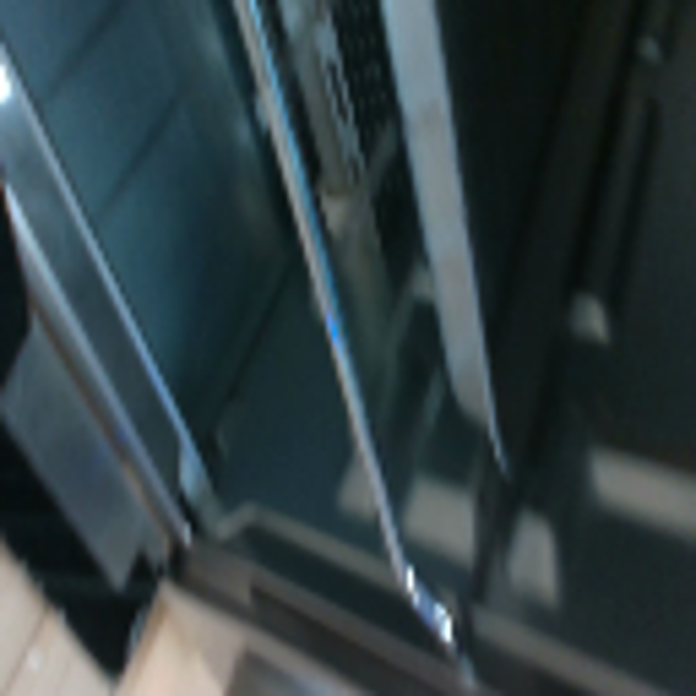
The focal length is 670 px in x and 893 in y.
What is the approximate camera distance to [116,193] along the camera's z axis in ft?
0.562

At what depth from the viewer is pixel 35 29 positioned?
0.499ft

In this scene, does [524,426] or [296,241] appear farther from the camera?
[296,241]

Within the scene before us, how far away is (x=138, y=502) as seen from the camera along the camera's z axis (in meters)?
0.180

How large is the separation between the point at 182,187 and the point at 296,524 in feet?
0.254

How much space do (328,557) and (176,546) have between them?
0.049 metres

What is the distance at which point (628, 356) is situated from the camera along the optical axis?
0.561 feet

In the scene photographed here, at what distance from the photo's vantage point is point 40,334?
0.501ft

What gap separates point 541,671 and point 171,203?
0.421ft

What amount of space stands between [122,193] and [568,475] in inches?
4.81

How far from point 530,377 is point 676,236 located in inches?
2.31

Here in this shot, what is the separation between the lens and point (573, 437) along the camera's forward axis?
0.163m

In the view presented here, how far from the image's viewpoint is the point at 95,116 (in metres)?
0.166

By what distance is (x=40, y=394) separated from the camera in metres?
0.153

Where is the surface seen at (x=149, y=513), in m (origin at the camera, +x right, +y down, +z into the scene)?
(-0.054, 0.034, 0.184)

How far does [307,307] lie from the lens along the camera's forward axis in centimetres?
21.2

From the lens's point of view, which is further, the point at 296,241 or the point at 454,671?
the point at 296,241

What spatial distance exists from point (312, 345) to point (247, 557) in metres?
0.052

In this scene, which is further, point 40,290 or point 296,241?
point 296,241

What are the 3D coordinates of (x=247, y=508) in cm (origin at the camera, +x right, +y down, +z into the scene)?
(-2.7, 3.3, 18.2)

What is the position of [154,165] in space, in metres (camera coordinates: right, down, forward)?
(-0.052, -0.036, 0.182)
